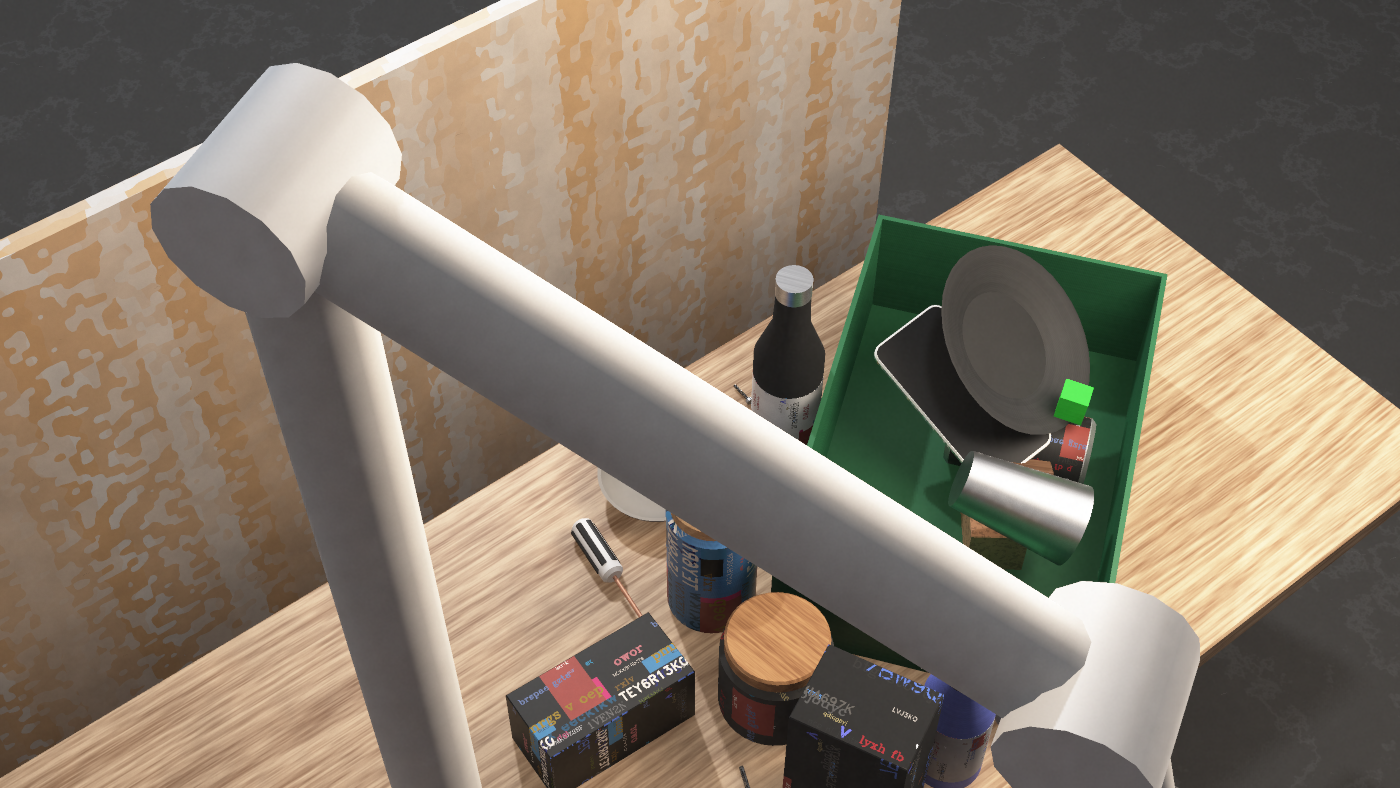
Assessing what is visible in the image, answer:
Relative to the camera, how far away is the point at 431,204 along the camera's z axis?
172.2 cm

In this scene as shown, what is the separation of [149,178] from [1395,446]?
110.8cm

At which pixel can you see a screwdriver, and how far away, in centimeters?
(600, 555), 153.7 centimeters

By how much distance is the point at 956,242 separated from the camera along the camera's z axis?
5.388ft

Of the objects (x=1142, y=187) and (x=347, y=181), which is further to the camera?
(x=1142, y=187)

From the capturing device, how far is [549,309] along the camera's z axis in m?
0.730

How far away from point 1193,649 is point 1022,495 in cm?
68.8

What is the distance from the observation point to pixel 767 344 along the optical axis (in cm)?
150.0

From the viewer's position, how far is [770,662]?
138.7 cm

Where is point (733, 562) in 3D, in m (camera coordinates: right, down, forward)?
(0.026, 0.132, 1.432)

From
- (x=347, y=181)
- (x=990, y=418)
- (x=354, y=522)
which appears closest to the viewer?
(x=347, y=181)

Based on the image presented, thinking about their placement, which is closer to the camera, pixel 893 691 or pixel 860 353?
pixel 893 691

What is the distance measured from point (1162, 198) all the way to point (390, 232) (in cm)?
227.7

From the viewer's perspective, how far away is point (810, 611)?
1.415m

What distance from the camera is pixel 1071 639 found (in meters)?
0.756

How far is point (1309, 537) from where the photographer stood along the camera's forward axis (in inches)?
62.14

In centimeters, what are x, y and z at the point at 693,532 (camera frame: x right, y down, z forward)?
(-0.5, 10.7, 140.4)

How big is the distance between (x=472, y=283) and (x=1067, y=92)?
2.393 m

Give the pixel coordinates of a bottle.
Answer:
(789, 359)
